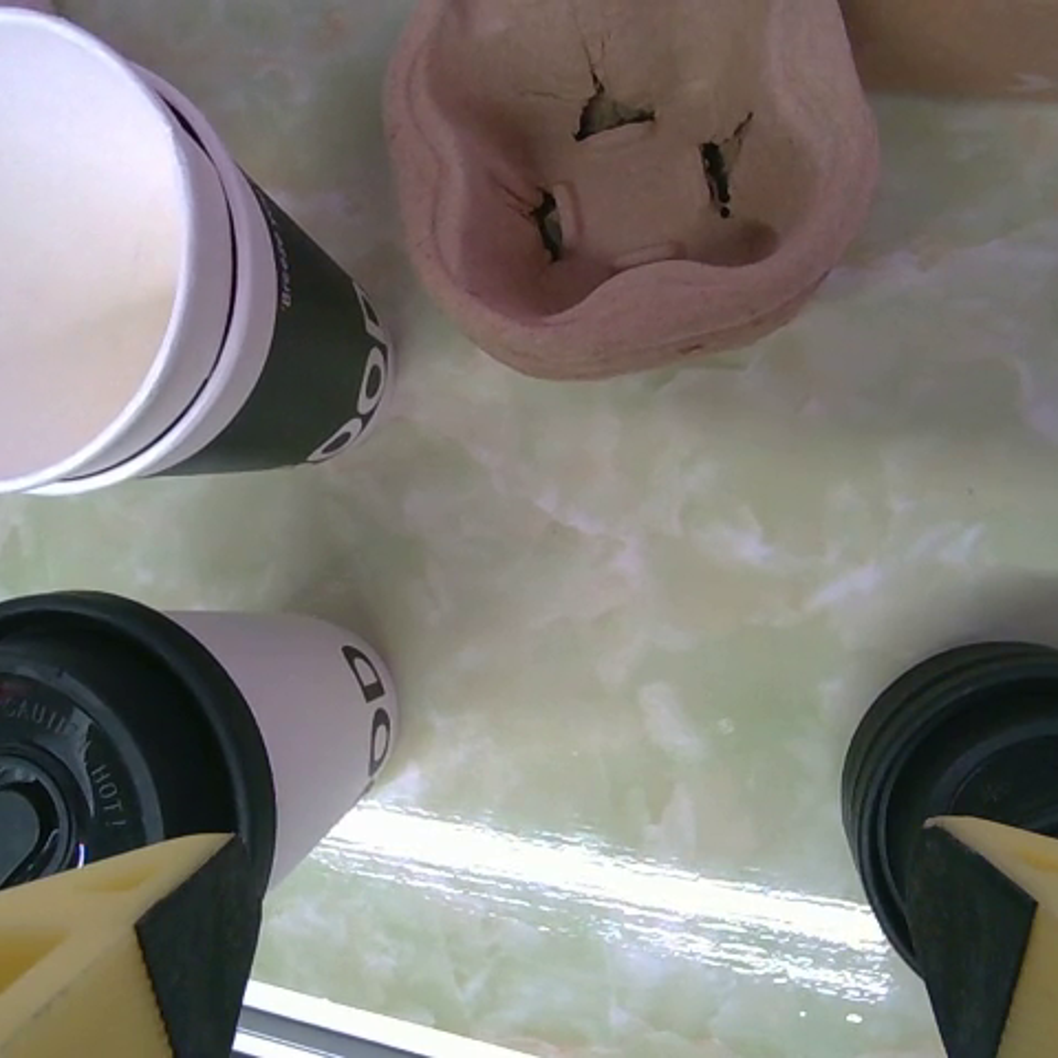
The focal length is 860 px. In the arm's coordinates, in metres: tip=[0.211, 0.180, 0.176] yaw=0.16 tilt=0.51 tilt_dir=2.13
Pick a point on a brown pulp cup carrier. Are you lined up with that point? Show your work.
Brown pulp cup carrier: at (635, 181)
Where the gripper would land: (698, 669)
Error right in the picture ≈ -0.011 m
Error up in the picture ≈ 0.135 m
Picture right, in the arm's axes = (cos(yaw), sin(yaw)) = (cos(0.16), sin(0.16)) = (0.987, 0.159)
Picture up, in the arm's axes = (-sin(yaw), cos(yaw)) = (-0.159, 0.987)
Move = error right × picture right + error up × picture up = -0.011 × (0.987, 0.159) + 0.135 × (-0.159, 0.987) = (-0.032, 0.131) m
New position = tip + move = (0.211, 0.180) + (-0.032, 0.131) = (0.179, 0.311) m
Distance to move = √((-0.032)² + 0.131²) = 0.135 m
Lined up (within 0.02 m)? 0.135 ≥ 0.02, so no
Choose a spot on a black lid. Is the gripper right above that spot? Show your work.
Black lid: at (1041, 739)
Where the gripper would land: (698, 669)
Error right in the picture ≈ 0.079 m
Error up in the picture ≈ -0.010 m
Picture right, in the arm's axes = (cos(yaw), sin(yaw)) = (cos(0.16), sin(0.16)) = (0.987, 0.159)
Picture up, in the arm's axes = (-sin(yaw), cos(yaw)) = (-0.159, 0.987)
Move = error right × picture right + error up × picture up = 0.079 × (0.987, 0.159) + (-0.010) × (-0.159, 0.987) = (0.080, 0.003) m
New position = tip + move = (0.211, 0.180) + (0.080, 0.003) = (0.291, 0.183) m
Distance to move = √(0.080² + 0.003²) = 0.080 m
Lined up (within 0.02 m)? 0.080 ≥ 0.02, so no
